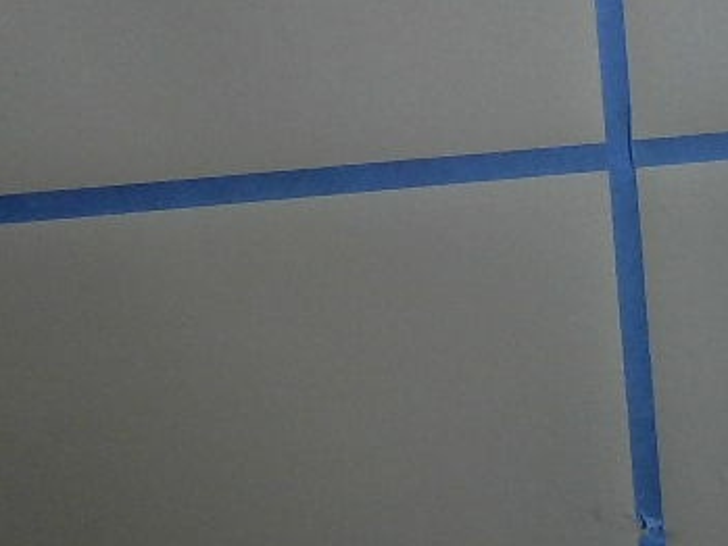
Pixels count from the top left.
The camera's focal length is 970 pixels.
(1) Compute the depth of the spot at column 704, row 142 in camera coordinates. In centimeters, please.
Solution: approx. 33.6 cm
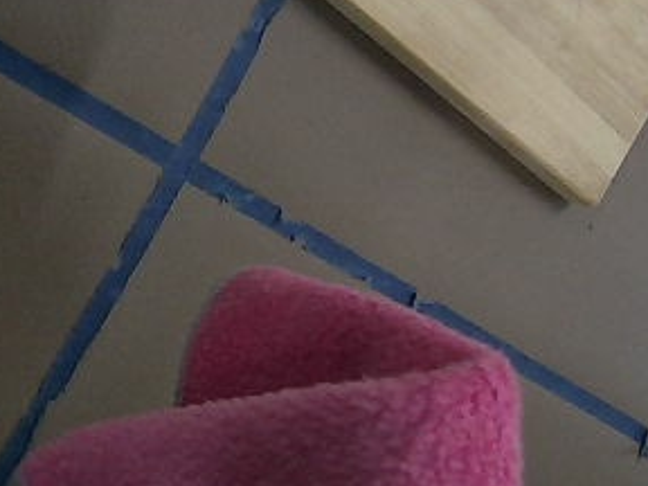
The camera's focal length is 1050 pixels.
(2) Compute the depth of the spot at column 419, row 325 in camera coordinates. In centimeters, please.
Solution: approx. 20.7 cm
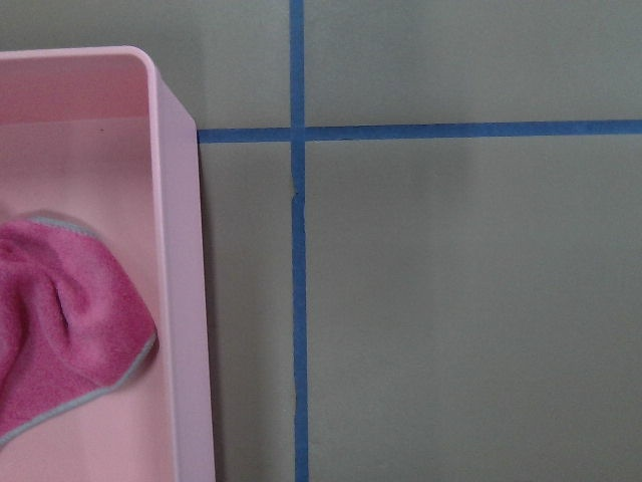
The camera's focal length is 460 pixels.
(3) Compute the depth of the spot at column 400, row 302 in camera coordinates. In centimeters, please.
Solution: approx. 34.1 cm
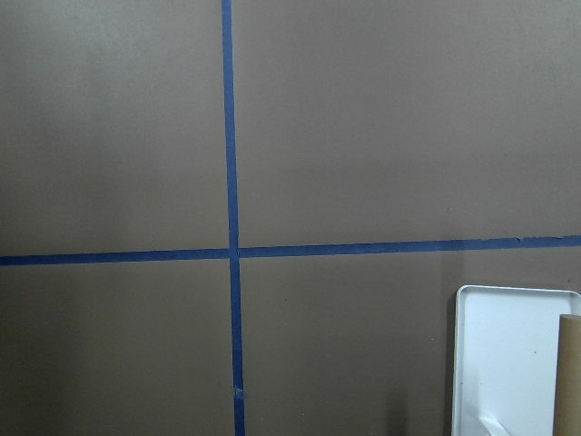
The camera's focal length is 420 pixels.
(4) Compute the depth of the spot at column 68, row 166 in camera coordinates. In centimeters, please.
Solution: approx. 44.5 cm
